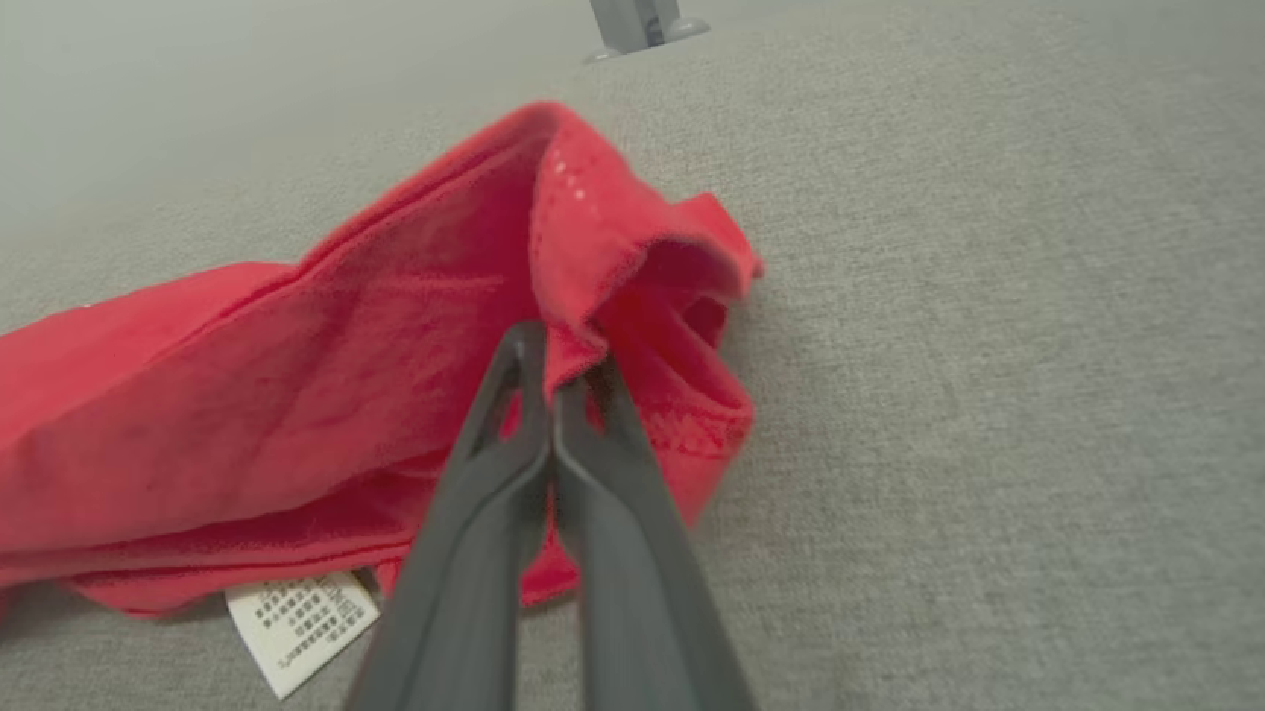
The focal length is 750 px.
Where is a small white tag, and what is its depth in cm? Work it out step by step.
Position in the image: (302, 617)
Edges: (248, 649), (355, 578)
Size in the image = sqrt((355 - 248)^2 + (649 - 578)^2) = 128 px
Real size: about 2.7 cm
Distance = focal length * real size / size in the image = 750 * 2.7 / 128 = 15.8 cm
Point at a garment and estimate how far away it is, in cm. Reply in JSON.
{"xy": [181, 445], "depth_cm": 14.4}
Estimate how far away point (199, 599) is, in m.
0.169
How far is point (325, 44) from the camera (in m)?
0.663
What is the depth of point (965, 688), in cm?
11.3
